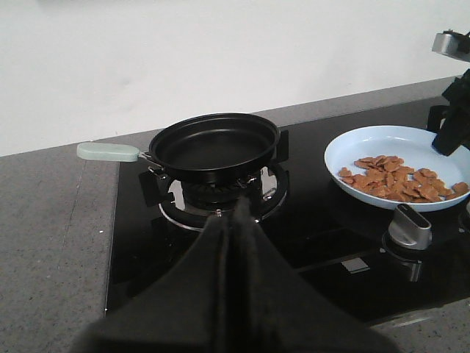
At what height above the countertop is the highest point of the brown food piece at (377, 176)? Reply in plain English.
Measured up from the countertop, the highest point of the brown food piece at (377, 176) is at 18 mm.
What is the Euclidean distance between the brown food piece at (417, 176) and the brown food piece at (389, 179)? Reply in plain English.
From the brown food piece at (417, 176) to the brown food piece at (389, 179) it is 39 mm.
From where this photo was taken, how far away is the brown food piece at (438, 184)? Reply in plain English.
The brown food piece at (438, 184) lies at roughly 450 mm from the camera.
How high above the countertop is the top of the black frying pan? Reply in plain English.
Measured up from the countertop, the highest point of the black frying pan is at 120 mm.
